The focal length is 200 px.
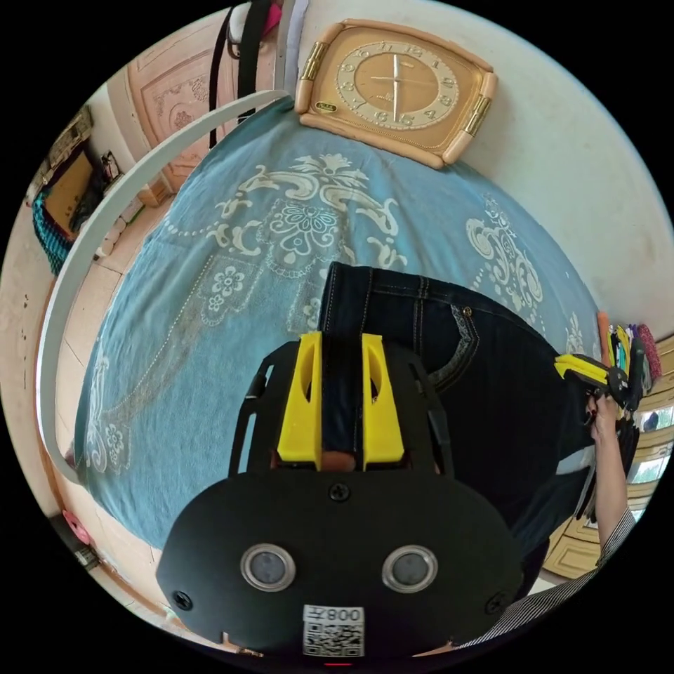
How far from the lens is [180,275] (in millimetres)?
196

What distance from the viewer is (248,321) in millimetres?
203

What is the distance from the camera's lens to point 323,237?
0.24 m

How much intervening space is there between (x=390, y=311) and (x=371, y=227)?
0.448 ft

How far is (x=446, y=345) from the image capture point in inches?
8.71

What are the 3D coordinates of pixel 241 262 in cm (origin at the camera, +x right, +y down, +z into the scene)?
(-12.0, -10.0, 21.4)

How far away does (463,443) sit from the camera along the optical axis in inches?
7.92

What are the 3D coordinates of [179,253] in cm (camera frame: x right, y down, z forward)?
(-22.0, -12.4, 20.1)

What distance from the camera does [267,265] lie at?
21.9 cm

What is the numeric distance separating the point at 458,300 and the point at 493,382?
0.413ft

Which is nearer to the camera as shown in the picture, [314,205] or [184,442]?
[184,442]

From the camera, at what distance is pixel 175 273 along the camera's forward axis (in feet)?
0.64

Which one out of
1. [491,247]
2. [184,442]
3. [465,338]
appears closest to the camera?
[184,442]

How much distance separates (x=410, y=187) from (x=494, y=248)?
0.687 ft

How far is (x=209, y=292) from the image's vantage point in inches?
7.90

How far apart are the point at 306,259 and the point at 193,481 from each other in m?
0.30

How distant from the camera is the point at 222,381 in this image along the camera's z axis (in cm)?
18.7

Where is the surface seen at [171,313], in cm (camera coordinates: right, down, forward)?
(-20.4, -3.7, 18.7)

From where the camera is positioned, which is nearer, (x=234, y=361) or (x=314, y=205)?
(x=234, y=361)

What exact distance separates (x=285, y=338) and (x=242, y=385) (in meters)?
0.07

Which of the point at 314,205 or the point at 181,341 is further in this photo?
the point at 314,205

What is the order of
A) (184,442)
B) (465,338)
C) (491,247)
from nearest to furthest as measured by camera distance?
(184,442)
(465,338)
(491,247)

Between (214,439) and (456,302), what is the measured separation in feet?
1.11
